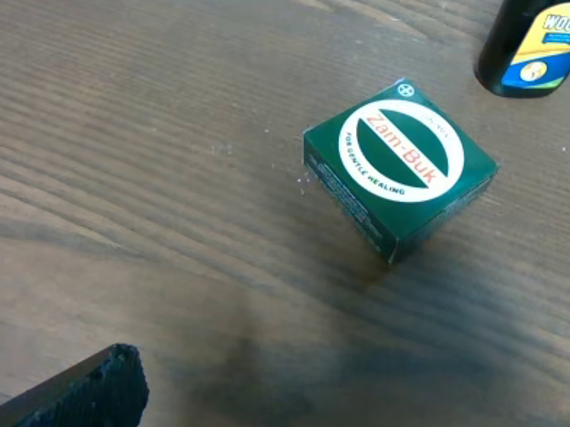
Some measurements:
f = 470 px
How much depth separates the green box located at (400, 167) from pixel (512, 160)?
3.3 cm
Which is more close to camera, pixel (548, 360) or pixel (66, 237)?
Pixel (548, 360)
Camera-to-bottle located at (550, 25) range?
20.8 cm
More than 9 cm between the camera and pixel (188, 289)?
Yep
